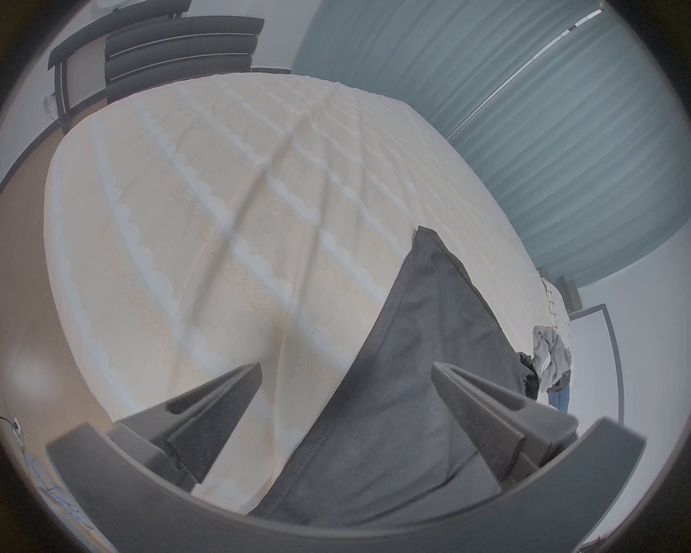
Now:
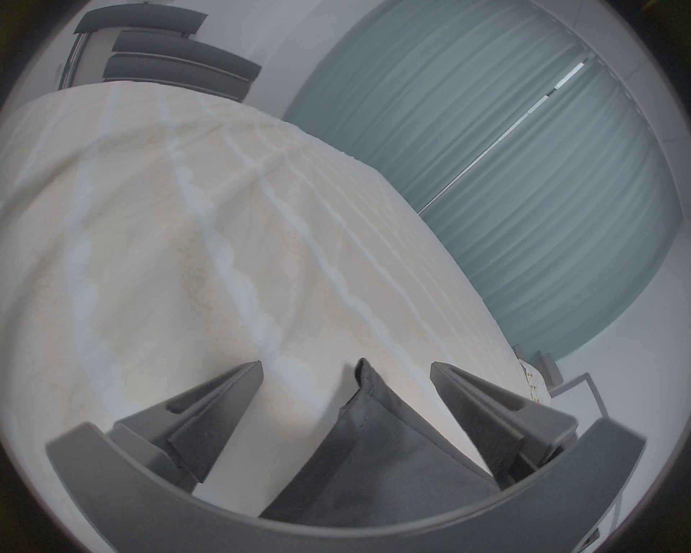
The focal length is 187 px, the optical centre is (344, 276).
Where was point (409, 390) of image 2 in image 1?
[444, 232]
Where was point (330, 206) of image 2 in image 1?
[393, 150]
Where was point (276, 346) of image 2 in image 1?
[399, 204]
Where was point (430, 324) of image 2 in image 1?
[454, 213]
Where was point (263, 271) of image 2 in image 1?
[387, 182]
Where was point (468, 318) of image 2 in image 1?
[485, 221]
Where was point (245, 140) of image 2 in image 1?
[337, 114]
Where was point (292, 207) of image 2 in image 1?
[381, 155]
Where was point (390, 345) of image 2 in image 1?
[434, 214]
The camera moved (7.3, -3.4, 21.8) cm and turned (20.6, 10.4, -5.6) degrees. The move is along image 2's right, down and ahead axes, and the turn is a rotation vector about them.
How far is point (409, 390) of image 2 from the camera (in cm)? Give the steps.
Match in image 1: (444, 232)
Lens distortion: too large to triangulate
Depth ≈ 12.8 cm
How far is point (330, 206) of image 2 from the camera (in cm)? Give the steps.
Match in image 1: (393, 150)
Lens distortion: too large to triangulate
Depth ≈ 22.7 cm
